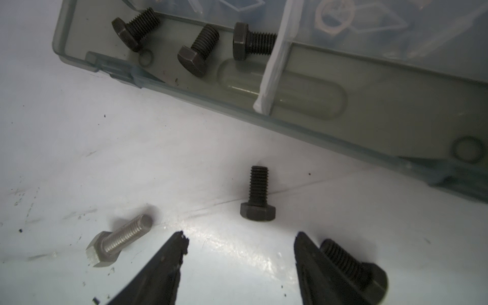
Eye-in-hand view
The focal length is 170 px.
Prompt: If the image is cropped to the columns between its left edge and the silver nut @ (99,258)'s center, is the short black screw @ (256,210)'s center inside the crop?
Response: no

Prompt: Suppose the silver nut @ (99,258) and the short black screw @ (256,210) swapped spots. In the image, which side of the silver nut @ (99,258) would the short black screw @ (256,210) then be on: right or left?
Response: left

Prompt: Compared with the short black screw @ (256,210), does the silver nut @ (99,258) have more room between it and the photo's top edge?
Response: yes

